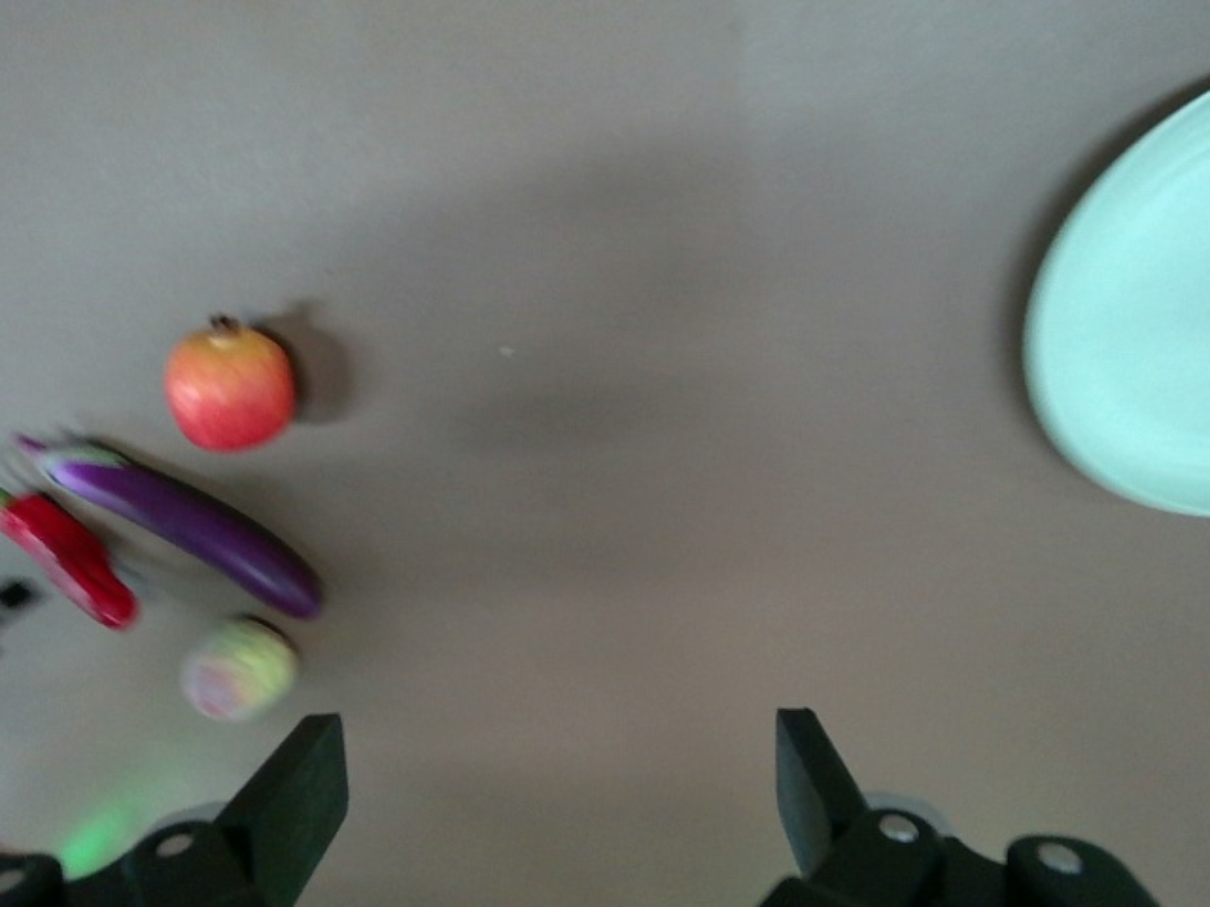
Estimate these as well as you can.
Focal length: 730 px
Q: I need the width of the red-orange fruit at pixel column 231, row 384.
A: 7.7 centimeters
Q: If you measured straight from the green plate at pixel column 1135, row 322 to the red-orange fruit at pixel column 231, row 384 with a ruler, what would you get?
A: 49.7 centimeters
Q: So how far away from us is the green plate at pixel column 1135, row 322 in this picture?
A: 36.4 centimeters
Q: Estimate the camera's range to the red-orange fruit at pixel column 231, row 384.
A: 43.7 centimeters
